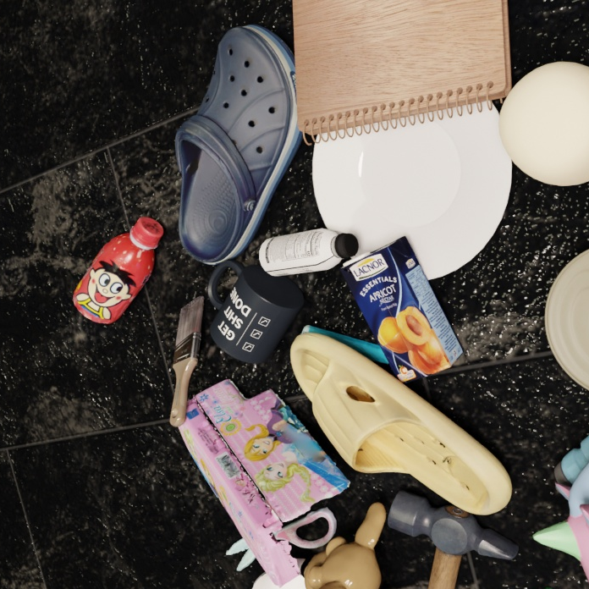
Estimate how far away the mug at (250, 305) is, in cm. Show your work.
Opposite edges: (256, 264), (255, 363)
Actual span ≈ 10.4 cm
Span in pixels = √((256 - 255)² + (363 - 264)²) = 99 px
Focal length ≈ 780 px
Depth = focal length × actual span / span in pixels = 780 × 10.4 / 99 = 81.9 cm
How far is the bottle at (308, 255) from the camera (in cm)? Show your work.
Opposite edges: (259, 260), (358, 243)
Actual span ≈ 10.0 cm
Span in pixels = √((358 - 259)² + (260 - 243)²) = 100 px
Depth = focal length × actual span / span in pixels = 780 × 10.0 / 100 = 78.0 cm
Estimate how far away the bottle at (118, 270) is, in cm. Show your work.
Opposite edges: (154, 219), (86, 318)
Actual span ≈ 13.8 cm
Span in pixels = √((154 - 86)² + (318 - 219)²) = 120 px
Depth = focal length × actual span / span in pixels = 780 × 13.8 / 120 = 89.7 cm
